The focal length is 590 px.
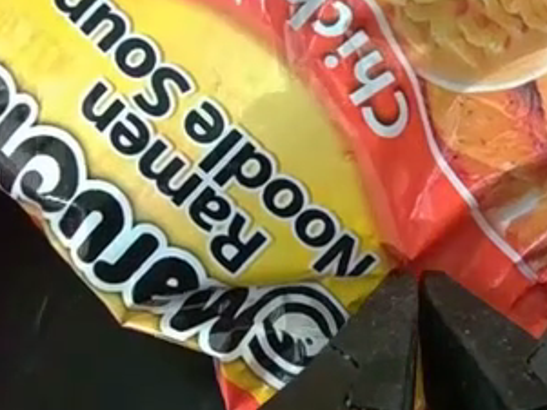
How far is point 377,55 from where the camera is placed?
0.100 metres

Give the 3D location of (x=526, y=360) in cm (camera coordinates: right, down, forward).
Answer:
(3.0, 1.9, 6.7)

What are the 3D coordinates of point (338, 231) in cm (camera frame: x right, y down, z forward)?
(1.1, 0.4, 9.8)

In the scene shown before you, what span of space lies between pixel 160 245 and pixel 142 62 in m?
0.030

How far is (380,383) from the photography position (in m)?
0.064

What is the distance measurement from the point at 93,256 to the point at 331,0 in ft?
0.189

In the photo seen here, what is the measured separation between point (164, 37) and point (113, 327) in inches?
2.51

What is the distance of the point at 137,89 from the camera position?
9.8 centimetres

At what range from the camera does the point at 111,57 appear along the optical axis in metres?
0.099

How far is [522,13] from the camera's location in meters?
0.110

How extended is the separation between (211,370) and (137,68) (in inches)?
2.36

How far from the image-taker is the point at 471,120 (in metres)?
0.103

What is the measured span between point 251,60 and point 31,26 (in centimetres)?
3.6

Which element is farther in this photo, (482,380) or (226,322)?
(226,322)

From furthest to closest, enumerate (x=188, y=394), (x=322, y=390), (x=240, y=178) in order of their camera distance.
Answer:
(x=188, y=394) > (x=240, y=178) > (x=322, y=390)

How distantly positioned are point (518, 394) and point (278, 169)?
0.052 m

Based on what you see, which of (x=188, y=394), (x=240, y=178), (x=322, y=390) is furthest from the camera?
(x=188, y=394)

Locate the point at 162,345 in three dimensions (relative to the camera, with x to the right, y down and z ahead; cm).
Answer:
(-2.2, 2.9, 12.5)

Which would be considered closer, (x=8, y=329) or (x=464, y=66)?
(x=464, y=66)

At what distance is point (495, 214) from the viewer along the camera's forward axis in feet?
0.335

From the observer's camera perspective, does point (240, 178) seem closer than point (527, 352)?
No

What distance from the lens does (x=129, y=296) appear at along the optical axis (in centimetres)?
10.0

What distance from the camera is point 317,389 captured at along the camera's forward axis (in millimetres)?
64
